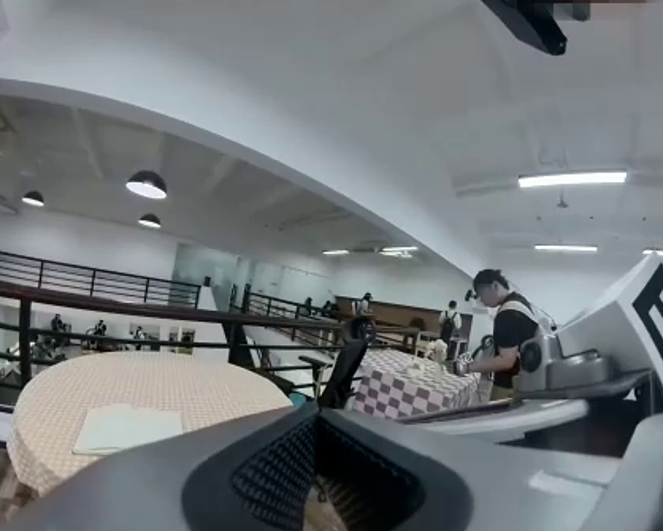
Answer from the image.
the spot at column 137, row 198 vs the spot at column 530, row 203 farther: spot at column 137, row 198
closest between the spot at column 457, row 225 and the spot at column 238, row 192: spot at column 457, row 225
the spot at column 175, row 313 depth (m): 1.34
the spot at column 521, row 206-the spot at column 135, row 216 closer to camera: spot at column 521, row 206
